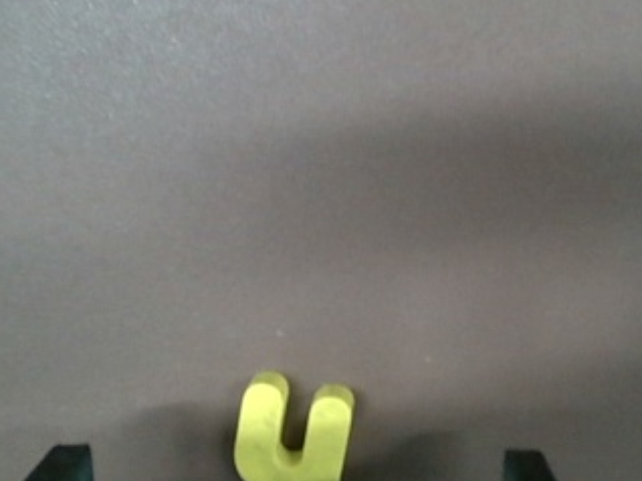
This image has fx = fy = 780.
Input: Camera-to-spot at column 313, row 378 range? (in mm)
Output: Relative to the camera, the spot at column 313, row 378 sits at a depth of 173mm.
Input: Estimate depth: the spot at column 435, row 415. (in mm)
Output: The spot at column 435, row 415 is at a depth of 172mm.
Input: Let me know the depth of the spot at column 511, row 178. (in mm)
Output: Seen from the camera, the spot at column 511, row 178 lies at a depth of 160mm.
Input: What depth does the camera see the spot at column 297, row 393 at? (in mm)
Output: From the lens, the spot at column 297, row 393 is about 174mm away.
